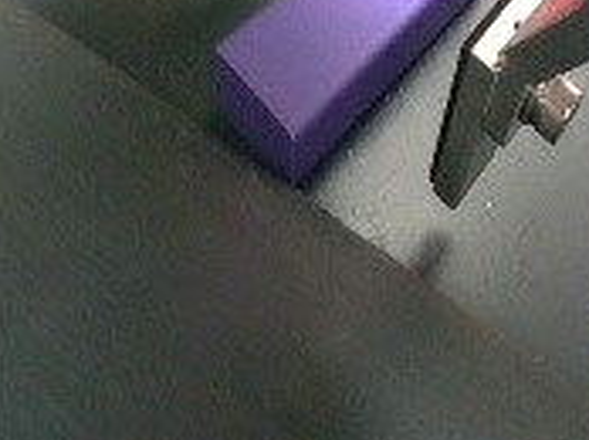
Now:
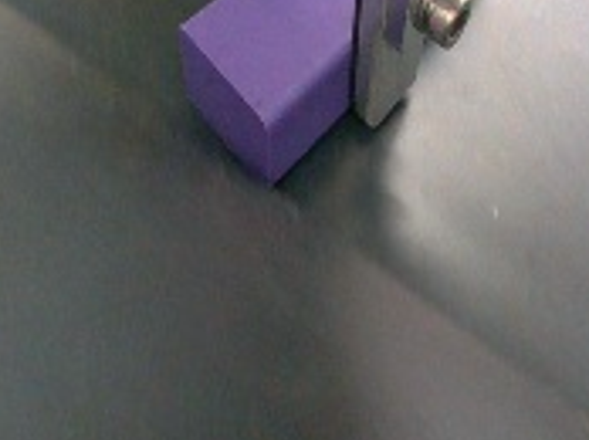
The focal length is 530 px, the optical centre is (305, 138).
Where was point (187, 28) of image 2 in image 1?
[222, 51]
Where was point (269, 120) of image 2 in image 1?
[295, 132]
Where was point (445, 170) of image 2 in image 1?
hidden
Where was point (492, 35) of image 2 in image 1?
hidden
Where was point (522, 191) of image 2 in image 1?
[514, 188]
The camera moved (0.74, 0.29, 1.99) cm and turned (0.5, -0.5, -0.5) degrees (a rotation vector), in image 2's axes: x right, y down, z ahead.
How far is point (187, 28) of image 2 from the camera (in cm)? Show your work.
Same point in image 1: (222, 51)
Lens distortion: small, but non-square pixels can throw off triangulation
Estimated depth ≈ 13.3 cm
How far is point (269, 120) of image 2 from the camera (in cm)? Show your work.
Same point in image 1: (295, 132)
Lens distortion: small
With the camera's turn undone = (295, 132) rotated by (-0.5, 0.5, 0.5) degrees = (300, 137)
Shift in x = 300 - 269 = 31 px
Pixels from centre = 300 - 305 = -5 px
Depth = (focal length * move right - pixels from centre * move ahead) / shift = (530 * 0.74 - (-5) * 1.99) / 31 = (392.2 - (-9.95)) / 31 = 402.15 / 31 = 13.0 cm
